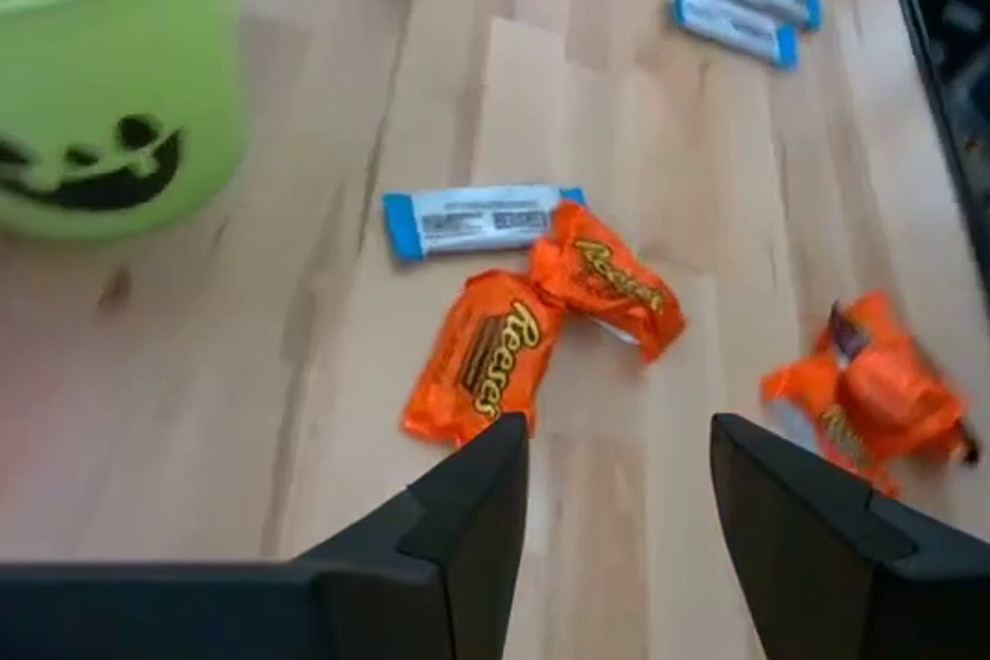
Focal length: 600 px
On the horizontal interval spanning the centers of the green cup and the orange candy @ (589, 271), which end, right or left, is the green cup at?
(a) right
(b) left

b

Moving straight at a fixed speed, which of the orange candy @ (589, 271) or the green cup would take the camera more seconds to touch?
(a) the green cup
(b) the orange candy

b

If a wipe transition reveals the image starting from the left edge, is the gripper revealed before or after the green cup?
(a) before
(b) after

b

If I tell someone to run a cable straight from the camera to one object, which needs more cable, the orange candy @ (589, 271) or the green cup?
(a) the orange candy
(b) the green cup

a

